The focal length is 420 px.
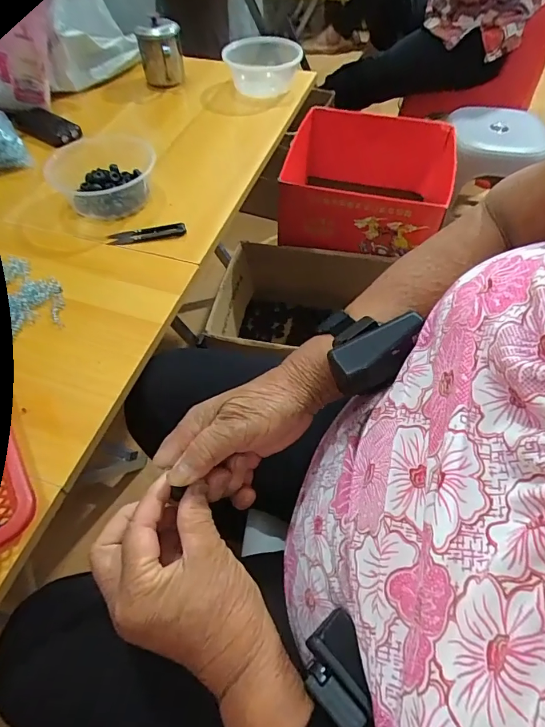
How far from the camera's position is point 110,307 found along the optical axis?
479 millimetres

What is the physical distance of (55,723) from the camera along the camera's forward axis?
31.9 centimetres

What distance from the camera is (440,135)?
1.004m

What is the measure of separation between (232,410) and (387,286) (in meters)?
0.149

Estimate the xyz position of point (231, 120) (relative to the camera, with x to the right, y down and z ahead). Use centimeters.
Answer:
(-7.3, -42.5, 72.9)

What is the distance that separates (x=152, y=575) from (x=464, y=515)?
0.590ft

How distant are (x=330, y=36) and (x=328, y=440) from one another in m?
2.251

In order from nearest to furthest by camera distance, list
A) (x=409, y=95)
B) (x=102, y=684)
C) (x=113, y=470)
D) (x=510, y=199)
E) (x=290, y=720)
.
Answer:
1. (x=290, y=720)
2. (x=510, y=199)
3. (x=102, y=684)
4. (x=113, y=470)
5. (x=409, y=95)

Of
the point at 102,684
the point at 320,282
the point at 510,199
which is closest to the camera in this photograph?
the point at 510,199

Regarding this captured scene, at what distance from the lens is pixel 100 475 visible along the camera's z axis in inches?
30.79

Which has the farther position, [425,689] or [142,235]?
[142,235]

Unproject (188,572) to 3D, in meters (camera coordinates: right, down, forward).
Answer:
(-0.050, 0.125, 0.249)

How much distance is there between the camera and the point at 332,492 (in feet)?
0.931

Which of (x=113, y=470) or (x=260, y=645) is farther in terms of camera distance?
(x=113, y=470)

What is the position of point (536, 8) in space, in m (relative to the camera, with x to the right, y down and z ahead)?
(0.705, -0.947, 1.109)

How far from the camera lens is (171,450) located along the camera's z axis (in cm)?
29.9

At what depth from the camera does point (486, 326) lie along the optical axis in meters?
0.189

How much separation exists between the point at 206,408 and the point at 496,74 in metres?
1.458

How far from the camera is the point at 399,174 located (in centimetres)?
110.6

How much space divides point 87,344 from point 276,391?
0.257 metres

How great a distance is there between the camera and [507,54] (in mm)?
1176

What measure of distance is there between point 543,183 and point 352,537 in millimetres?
240

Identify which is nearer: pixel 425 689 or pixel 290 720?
pixel 425 689
